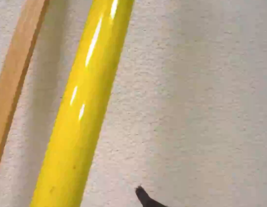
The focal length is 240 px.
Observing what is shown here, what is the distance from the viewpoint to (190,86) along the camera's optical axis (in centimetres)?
29.2

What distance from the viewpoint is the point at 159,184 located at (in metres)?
0.270

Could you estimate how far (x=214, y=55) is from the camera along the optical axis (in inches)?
12.00

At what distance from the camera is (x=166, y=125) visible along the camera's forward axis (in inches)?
10.97

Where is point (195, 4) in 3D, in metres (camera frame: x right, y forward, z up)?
(0.074, 0.302, 0.116)

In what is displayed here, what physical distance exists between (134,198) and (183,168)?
0.066 meters

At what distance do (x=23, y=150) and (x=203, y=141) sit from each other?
0.206 m

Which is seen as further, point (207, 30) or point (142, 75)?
point (207, 30)

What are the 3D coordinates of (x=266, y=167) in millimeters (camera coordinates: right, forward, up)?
(169, 309, -77)

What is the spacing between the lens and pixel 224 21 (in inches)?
12.37

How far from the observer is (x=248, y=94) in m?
0.313

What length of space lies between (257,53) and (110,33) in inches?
10.60

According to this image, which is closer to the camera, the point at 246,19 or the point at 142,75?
the point at 142,75

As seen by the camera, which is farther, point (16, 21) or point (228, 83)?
point (228, 83)

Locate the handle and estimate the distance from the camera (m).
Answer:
(64, 139), 0.094 m

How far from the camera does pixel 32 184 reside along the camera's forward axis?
23.9 cm

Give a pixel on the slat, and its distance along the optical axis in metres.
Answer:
(9, 89), 0.196 metres

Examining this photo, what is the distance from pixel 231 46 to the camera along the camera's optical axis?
313mm

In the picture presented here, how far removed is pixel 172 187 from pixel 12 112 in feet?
0.634
